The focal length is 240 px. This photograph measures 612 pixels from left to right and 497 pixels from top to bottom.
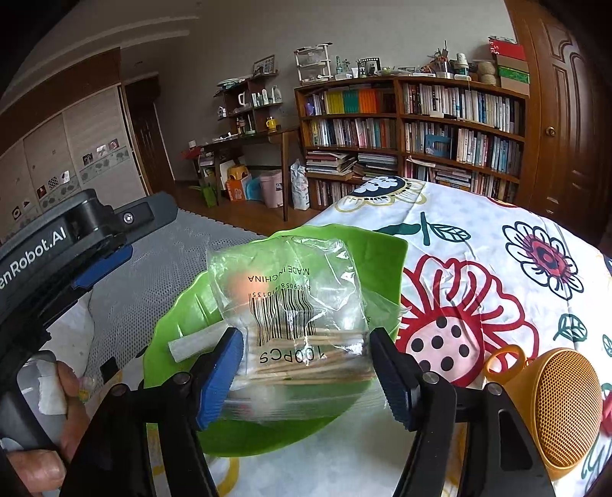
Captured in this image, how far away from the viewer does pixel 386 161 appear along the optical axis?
4.544 feet

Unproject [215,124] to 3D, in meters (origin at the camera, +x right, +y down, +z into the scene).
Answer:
(-1.180, -1.846, 2.416)

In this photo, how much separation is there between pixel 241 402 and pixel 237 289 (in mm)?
59

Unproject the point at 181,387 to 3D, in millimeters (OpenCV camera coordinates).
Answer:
(-42, 39, 63)

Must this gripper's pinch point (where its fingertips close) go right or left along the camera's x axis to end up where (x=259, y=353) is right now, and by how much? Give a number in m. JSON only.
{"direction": "left", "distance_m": 0.023}

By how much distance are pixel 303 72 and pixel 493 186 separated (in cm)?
154.4

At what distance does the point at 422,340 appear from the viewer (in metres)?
0.166

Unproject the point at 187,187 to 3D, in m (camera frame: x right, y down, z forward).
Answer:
(-2.029, -1.390, 3.434)

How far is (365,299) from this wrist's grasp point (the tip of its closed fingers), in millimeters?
62

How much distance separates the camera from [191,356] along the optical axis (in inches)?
5.51

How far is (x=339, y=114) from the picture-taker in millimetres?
1396

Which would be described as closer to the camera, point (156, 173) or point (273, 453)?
point (273, 453)

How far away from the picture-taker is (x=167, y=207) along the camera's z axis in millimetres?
107

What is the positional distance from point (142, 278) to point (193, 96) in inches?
120.10

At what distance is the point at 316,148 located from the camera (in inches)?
65.65

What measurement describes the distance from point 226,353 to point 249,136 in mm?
2079

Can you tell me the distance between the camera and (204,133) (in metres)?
2.664

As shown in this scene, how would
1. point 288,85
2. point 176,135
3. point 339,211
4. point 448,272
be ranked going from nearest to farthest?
point 448,272
point 339,211
point 288,85
point 176,135

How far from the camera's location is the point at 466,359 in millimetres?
142

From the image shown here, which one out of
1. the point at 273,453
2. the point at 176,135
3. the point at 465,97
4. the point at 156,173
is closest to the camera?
the point at 273,453

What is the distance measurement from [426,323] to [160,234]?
1440 millimetres

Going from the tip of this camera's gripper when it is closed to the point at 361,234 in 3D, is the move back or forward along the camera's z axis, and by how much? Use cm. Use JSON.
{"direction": "forward", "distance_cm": 9.6}

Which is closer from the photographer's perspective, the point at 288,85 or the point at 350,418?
the point at 350,418

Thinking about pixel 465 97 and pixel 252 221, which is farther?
pixel 252 221

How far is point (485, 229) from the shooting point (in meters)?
0.258

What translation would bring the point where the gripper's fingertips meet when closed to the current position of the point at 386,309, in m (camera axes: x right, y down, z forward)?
(0.054, -0.008, 0.030)
